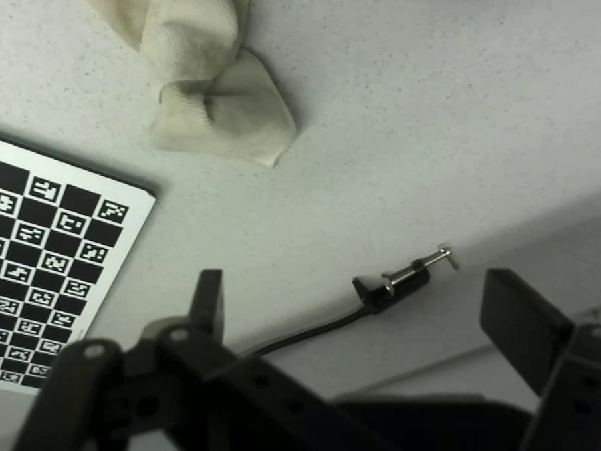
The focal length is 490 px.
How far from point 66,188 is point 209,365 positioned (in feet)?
1.238

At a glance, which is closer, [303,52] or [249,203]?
[303,52]

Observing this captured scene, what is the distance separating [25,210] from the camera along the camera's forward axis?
0.427 m

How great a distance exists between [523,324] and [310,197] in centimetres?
36.3

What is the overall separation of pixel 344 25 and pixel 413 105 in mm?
102

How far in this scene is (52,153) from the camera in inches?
15.77

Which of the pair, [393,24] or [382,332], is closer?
[393,24]

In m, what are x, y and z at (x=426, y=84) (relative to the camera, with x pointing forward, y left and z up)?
(0.423, -0.105, 0.119)

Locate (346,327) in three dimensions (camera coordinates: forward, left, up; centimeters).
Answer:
(65.2, -5.9, -13.5)

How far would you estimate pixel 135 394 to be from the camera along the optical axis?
0.109m

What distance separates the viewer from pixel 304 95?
40.8cm

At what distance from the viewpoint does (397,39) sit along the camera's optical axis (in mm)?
387

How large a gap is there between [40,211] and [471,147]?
1.345ft

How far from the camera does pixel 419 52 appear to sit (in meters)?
0.399

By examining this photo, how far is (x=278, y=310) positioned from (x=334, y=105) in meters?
0.304

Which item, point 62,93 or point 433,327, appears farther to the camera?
point 433,327

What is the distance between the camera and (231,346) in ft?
2.212

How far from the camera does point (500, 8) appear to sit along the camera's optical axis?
1.261ft

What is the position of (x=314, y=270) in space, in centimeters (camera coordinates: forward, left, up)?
(58.3, -1.5, -5.3)

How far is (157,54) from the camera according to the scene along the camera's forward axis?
314 millimetres

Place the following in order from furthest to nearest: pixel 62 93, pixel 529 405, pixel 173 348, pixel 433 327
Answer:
pixel 433 327
pixel 529 405
pixel 62 93
pixel 173 348

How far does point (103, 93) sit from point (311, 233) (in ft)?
0.850

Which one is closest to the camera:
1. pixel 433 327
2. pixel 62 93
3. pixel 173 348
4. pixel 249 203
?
pixel 173 348
